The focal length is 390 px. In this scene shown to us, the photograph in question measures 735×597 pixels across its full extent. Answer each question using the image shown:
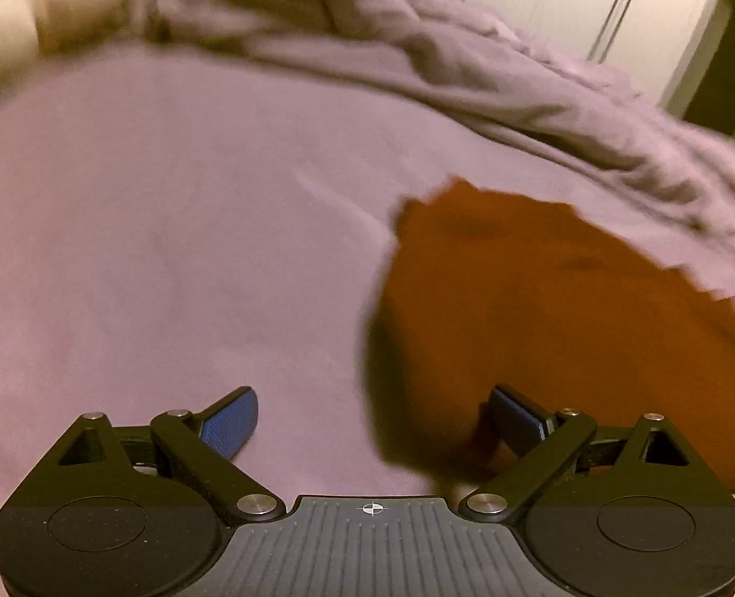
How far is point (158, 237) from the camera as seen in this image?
0.202 m

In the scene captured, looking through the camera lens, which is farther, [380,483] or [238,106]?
[238,106]

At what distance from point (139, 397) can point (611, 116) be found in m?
0.609

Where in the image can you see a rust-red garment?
(553, 317)

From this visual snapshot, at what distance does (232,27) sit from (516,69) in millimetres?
392

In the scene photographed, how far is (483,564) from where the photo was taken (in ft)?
0.151

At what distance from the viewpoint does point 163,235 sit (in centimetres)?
20.3

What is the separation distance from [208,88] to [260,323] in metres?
0.325

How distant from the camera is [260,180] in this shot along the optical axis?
262mm

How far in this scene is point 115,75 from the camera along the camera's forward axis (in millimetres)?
352

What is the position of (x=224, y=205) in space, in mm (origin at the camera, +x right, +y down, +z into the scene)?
(-92, -60, 235)

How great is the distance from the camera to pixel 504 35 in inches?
23.44

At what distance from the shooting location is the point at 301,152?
0.303 metres

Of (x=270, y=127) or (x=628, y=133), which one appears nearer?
(x=270, y=127)

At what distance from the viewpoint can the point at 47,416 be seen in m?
0.115

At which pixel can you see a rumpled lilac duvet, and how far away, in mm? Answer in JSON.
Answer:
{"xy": [475, 72], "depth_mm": 424}

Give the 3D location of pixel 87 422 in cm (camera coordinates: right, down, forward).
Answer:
(-7.2, 3.2, 7.8)

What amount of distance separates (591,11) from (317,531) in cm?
221.6

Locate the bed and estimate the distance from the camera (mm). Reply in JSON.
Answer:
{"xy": [135, 244], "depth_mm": 193}
